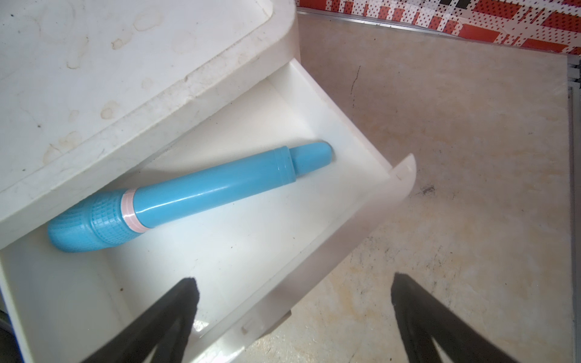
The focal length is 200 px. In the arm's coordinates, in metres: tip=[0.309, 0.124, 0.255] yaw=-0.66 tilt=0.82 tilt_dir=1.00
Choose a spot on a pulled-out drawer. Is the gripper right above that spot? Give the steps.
Pulled-out drawer: at (314, 267)
Going straight down, the gripper lands at: (298, 286)
Offset right in the picture ≈ 0.010 m
Offset up in the picture ≈ 0.010 m
Picture right, in the arm's axes = (cos(yaw), sin(yaw)) = (cos(-0.66), sin(-0.66)) = (0.790, -0.613)
Picture up, in the arm's axes = (-sin(yaw), cos(yaw)) = (0.613, 0.790)
Move = offset right × picture right + offset up × picture up = 0.010 × (0.790, -0.613) + 0.010 × (0.613, 0.790) = (0.014, 0.002) m
Target = tip + move = (0.309, 0.124) + (0.014, 0.002) = (0.323, 0.126) m
Distance to move = √(0.014² + 0.002²) = 0.014 m
Lined up (within 0.02 m)? 0.014 < 0.02, so yes
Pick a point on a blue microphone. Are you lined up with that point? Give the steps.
Blue microphone: at (188, 191)
Going straight down, the gripper lands at: (298, 286)
Offset right in the picture ≈ -0.093 m
Offset up in the picture ≈ 0.062 m
Picture right, in the arm's axes = (cos(yaw), sin(yaw)) = (cos(-0.66), sin(-0.66)) = (0.790, -0.613)
Picture up, in the arm's axes = (-sin(yaw), cos(yaw)) = (0.613, 0.790)
Move = offset right × picture right + offset up × picture up = -0.093 × (0.790, -0.613) + 0.062 × (0.613, 0.790) = (-0.035, 0.106) m
Target = tip + move = (0.309, 0.124) + (-0.035, 0.106) = (0.274, 0.230) m
Distance to move = √((-0.035)² + 0.106²) = 0.112 m
Lined up (within 0.02 m)? 0.112 ≥ 0.02, so no
